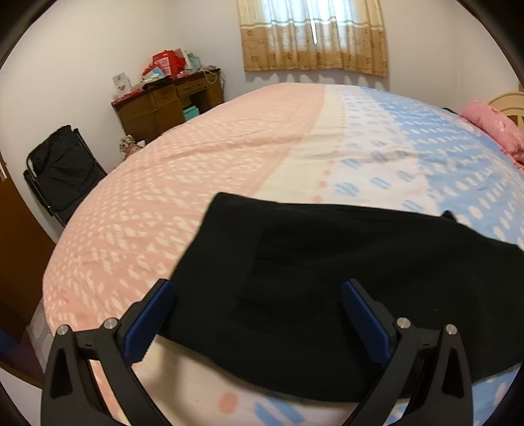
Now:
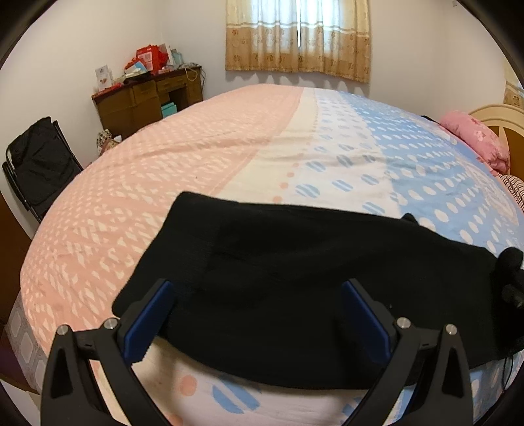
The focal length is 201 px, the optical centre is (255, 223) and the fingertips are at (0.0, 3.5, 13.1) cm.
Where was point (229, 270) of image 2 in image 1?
[275, 280]
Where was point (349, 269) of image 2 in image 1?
[393, 271]
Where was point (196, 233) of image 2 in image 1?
[237, 239]
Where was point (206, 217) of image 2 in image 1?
[247, 221]
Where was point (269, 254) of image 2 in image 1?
[317, 260]
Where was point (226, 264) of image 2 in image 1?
[272, 273]
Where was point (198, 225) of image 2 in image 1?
[238, 229]
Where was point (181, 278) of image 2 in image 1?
[225, 287]
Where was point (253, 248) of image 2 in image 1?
[300, 254]
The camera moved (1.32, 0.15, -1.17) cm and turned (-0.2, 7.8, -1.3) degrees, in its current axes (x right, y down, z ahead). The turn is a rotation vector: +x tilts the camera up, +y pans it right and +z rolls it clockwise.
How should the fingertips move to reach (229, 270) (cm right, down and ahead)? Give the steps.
Match in image 1: (275, 280)
Lens distortion: too large to triangulate
Depth ≈ 13.7 cm
Right of the camera ≈ -1.9 cm
Down from the camera ≈ 3.3 cm
Offset = (right, down, depth) - fingertips = (-1.9, 3.3, 13.7) - (0.0, 3.5, 13.1) = (-1.9, -0.2, 0.6) cm
Between the fingers? maybe
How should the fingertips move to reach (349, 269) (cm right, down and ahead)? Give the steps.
Match in image 1: (393, 271)
Lens distortion: too large to triangulate
Depth ≈ 14.3 cm
Right of the camera ≈ 7.3 cm
Down from the camera ≈ 3.6 cm
Offset = (right, down, depth) - fingertips = (7.3, 3.6, 14.3) - (0.0, 3.5, 13.1) = (7.3, 0.1, 1.2) cm
Between the fingers? no
